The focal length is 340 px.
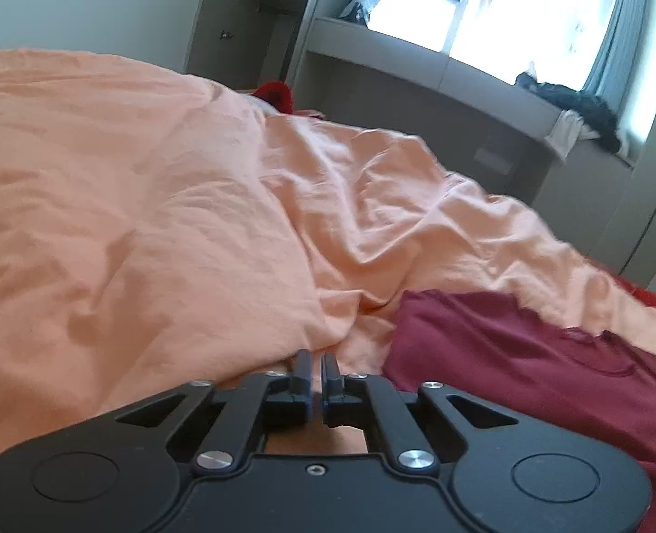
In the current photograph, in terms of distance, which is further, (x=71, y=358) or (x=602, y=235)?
(x=602, y=235)

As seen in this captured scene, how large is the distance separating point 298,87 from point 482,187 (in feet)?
4.256

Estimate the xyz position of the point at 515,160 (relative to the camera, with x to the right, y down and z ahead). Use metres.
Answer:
(1.196, -0.686, 1.897)

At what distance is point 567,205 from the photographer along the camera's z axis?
143.3 centimetres

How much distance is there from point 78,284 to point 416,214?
0.369 m

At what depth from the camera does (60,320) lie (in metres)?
0.112

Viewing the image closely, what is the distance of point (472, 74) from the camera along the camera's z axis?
53.07 inches

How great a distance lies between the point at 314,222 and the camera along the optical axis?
1.194 feet

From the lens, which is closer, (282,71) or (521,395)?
(521,395)

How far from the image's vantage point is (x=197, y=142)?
393 millimetres

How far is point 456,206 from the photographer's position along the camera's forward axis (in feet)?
1.512

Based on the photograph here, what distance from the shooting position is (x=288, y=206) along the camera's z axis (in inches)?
15.08

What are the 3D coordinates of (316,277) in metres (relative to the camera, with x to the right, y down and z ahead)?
(-0.010, 0.009, 0.294)

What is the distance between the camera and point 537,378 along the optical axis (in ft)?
0.713

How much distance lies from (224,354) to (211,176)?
22.6 centimetres

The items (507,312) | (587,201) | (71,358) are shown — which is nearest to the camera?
(71,358)

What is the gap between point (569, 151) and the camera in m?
1.306

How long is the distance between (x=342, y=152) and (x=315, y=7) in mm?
1345

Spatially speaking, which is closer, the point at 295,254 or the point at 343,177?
the point at 295,254

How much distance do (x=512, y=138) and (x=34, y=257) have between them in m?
2.306

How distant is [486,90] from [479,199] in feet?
3.880

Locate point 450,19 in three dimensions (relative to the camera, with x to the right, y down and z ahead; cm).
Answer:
(81.3, -164.2, 173.4)

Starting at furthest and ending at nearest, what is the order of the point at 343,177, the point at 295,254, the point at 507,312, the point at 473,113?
the point at 473,113 → the point at 343,177 → the point at 507,312 → the point at 295,254
